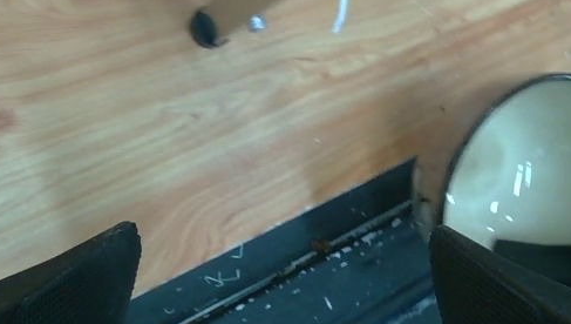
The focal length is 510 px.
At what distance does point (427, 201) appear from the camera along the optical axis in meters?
0.266

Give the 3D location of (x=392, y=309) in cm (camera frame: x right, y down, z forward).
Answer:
(7.3, 10.1, 34.5)

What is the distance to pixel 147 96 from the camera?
0.914ft

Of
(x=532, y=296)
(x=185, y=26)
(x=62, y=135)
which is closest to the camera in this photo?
(x=532, y=296)

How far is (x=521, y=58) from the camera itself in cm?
38.0

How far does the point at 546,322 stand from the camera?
0.081m

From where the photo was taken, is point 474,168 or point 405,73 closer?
point 474,168

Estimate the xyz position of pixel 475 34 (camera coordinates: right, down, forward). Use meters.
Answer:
(0.136, -0.091, 0.362)

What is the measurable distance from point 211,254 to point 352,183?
0.101 metres

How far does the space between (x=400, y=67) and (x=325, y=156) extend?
0.266 ft

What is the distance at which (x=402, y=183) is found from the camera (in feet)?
1.141

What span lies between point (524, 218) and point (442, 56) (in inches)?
4.82

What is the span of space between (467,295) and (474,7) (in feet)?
0.976

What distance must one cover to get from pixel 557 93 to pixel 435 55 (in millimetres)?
101

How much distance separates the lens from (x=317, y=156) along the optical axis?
320 mm

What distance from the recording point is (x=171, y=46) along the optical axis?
0.283 metres

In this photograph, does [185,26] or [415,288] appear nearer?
[185,26]

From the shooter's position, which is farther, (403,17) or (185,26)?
(403,17)

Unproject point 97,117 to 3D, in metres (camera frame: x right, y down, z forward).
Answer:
(-0.100, -0.023, 0.269)

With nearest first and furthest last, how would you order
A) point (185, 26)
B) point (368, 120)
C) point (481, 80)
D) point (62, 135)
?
point (62, 135) < point (185, 26) < point (368, 120) < point (481, 80)

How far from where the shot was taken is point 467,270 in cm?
11.6

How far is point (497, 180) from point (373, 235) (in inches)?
3.38

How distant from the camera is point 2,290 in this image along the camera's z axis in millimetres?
92
